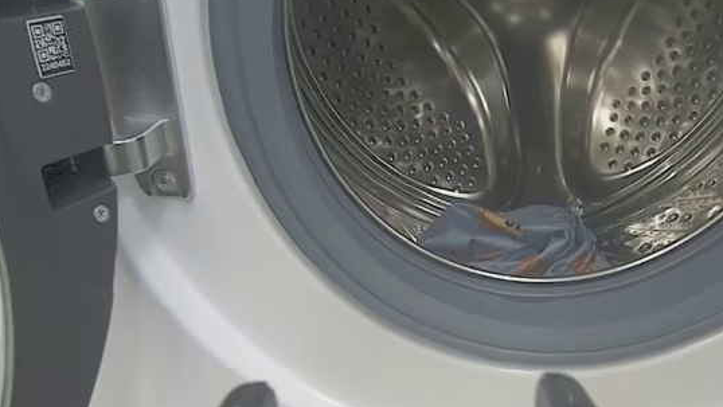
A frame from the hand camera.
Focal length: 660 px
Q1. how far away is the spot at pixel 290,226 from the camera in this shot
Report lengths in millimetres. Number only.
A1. 332

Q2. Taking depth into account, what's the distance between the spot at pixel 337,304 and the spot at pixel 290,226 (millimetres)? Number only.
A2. 53

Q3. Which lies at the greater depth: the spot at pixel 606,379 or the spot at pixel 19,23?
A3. spot at pixel 606,379

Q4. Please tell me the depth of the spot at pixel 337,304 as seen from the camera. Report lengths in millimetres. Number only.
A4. 355

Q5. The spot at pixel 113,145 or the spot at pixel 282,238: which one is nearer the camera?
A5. spot at pixel 113,145

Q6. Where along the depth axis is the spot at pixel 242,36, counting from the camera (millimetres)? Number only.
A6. 290

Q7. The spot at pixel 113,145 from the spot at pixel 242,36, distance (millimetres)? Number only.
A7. 70

